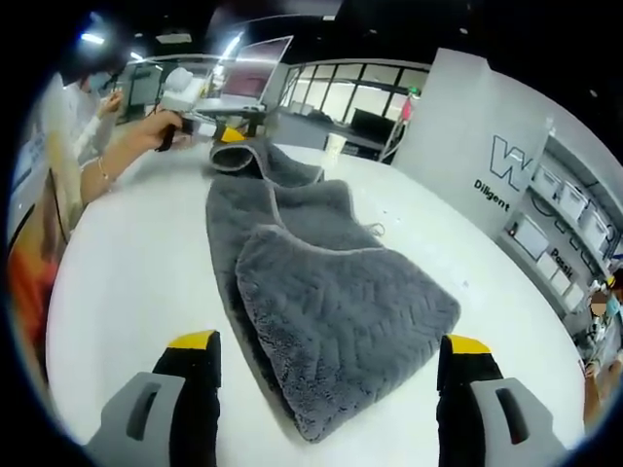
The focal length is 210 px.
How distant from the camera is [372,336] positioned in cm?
15.9

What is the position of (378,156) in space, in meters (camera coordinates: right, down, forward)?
(0.782, -1.190, 2.589)

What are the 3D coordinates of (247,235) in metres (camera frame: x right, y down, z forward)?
(-0.087, -0.008, 0.232)

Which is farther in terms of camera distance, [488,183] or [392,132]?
[392,132]

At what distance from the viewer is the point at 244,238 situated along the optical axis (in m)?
0.228

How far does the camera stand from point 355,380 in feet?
0.359

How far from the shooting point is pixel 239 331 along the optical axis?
0.481ft

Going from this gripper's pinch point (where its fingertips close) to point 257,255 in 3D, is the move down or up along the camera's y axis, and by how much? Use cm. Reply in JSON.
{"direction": "up", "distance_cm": 4.6}

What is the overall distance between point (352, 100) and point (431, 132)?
7.687 feet

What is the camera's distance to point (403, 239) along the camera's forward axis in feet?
1.199

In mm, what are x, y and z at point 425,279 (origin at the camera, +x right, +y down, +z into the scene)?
(148, 52, 262)

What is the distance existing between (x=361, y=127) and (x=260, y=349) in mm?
3799

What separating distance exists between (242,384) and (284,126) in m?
2.869

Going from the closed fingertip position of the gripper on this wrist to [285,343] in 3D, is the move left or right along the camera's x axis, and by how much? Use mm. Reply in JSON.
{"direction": "left", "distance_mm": 33}

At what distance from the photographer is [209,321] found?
0.145m

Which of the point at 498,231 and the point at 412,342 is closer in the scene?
the point at 412,342

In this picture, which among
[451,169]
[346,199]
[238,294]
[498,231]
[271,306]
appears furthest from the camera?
[451,169]

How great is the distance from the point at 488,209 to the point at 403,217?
87.61 inches

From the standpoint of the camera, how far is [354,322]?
0.165m

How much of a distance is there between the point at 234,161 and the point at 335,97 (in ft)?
15.881

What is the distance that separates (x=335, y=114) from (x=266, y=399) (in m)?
4.969

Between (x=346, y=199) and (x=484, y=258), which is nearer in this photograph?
(x=346, y=199)

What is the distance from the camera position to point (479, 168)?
178.9 cm

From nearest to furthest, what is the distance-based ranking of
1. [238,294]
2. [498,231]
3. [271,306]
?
[271,306]
[238,294]
[498,231]

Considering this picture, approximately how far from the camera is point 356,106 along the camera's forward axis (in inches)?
140.57

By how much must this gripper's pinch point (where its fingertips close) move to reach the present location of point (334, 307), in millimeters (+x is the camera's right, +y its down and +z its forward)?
(0, 1, 42)

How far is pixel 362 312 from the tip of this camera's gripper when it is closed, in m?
0.064
